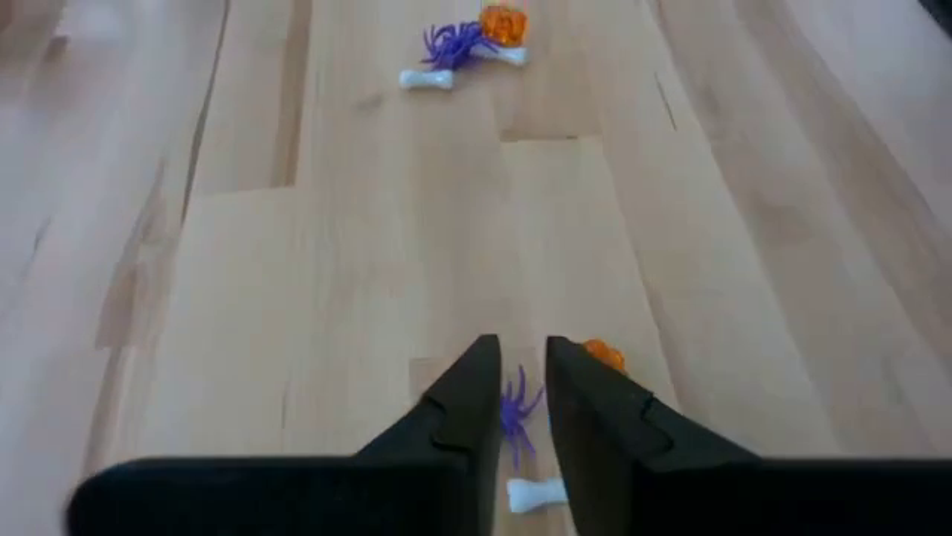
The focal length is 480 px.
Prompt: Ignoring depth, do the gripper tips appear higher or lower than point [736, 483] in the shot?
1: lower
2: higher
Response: 2

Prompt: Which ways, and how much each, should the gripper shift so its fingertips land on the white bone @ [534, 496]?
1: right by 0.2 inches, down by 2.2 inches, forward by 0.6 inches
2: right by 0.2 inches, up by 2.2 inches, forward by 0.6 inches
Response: 1

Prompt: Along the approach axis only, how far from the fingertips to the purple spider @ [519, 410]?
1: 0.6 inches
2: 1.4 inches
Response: 2

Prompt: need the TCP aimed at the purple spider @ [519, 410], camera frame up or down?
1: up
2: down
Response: 2

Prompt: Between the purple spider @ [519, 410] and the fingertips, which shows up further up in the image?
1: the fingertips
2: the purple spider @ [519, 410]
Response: 1

